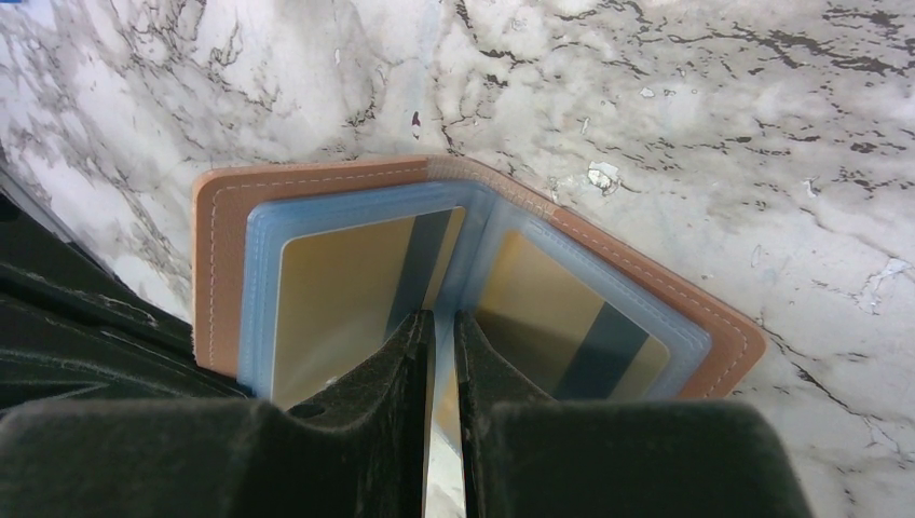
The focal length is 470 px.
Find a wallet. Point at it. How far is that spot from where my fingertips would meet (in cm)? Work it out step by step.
Where the fingertips would meet: pixel (443, 321), depth ≈ 14.9 cm
Wallet: pixel (351, 243), depth ≈ 11.9 cm
Forward = object depth − fingertip depth = 11.9 − 14.9 = -3.0 cm
Right of the fingertips ≈ -2.2 cm
Down from the fingertips ≈ -2.4 cm
Total distance = √(forward² + right² + down²) = √((-3.0)² + (-2.2)² + (-2.4)²) = 4.4 cm
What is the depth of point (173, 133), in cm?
24.1
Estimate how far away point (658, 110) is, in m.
0.10
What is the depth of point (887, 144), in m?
0.08
